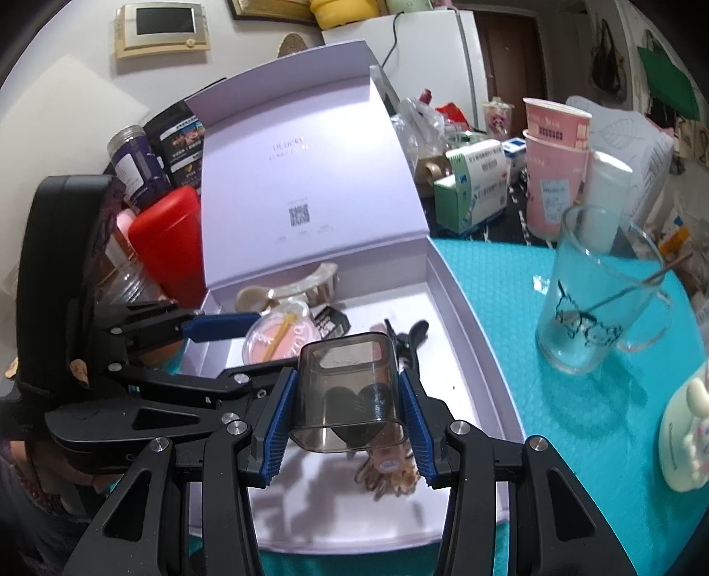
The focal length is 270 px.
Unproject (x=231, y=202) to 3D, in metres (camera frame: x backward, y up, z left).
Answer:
(-0.252, 0.104, 0.122)

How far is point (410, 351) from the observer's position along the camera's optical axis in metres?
0.19

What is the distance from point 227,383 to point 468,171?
306mm

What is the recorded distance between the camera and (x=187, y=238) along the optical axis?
246 mm

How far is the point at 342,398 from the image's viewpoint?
3.83 inches

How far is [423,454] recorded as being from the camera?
70 mm

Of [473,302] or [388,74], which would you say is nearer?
[473,302]

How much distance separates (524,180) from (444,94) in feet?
1.66

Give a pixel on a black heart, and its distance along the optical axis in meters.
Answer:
[347, 394], 0.098 meters

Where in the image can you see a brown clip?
[390, 476]

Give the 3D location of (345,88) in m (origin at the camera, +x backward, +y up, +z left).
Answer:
(-0.248, 0.250, 0.004)

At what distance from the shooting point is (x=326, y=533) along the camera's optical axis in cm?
12.8

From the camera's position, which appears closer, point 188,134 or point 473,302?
point 473,302

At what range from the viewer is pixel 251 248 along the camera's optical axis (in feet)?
0.81

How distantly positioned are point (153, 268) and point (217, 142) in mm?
168

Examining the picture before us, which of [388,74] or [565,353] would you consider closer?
[565,353]

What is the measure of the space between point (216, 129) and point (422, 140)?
0.923 feet

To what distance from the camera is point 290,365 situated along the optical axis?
5.47 inches

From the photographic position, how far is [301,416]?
9.6 centimetres
